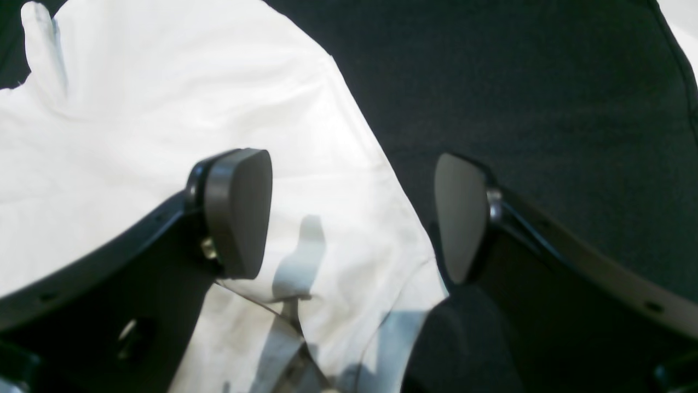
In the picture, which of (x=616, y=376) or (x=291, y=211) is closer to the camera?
(x=616, y=376)

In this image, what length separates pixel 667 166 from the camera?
0.18 meters

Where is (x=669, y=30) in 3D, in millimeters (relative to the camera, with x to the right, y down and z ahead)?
(221, -114, 200)

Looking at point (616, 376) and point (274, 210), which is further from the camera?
point (274, 210)

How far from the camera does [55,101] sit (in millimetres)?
213

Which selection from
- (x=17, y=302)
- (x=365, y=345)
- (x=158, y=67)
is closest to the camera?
(x=17, y=302)

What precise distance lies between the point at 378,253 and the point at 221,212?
11.5 centimetres

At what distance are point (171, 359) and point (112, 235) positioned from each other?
16.1 centimetres

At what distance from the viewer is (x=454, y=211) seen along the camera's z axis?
0.299 ft

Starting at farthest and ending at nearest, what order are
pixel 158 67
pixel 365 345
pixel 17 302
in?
pixel 158 67 > pixel 365 345 > pixel 17 302

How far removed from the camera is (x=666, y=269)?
163mm

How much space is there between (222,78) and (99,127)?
0.298 feet

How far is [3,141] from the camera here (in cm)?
20.8

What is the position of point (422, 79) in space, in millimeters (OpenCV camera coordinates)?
(49, -79, 202)

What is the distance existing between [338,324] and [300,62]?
0.17m

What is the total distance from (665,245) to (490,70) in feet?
0.47

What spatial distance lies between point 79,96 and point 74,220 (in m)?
0.09

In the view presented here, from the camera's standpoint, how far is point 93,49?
222 mm

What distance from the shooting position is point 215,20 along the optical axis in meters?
0.22

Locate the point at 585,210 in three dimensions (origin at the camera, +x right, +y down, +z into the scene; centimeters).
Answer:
(13.9, 0.8, 17.5)

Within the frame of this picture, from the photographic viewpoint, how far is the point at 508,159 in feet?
0.61

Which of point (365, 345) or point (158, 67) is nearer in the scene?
point (365, 345)

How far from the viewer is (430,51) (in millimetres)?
207
